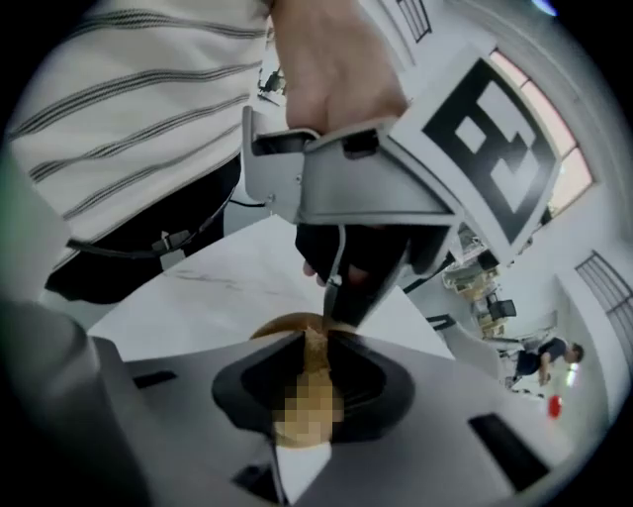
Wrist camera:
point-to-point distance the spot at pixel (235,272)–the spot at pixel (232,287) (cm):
2
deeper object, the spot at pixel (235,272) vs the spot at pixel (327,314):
spot at pixel (235,272)
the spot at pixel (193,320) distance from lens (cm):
12
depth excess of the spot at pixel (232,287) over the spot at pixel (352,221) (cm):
9
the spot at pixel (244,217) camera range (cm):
103
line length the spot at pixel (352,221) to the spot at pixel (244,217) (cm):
115
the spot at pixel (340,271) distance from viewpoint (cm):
10
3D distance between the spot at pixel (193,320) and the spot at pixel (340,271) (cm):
16
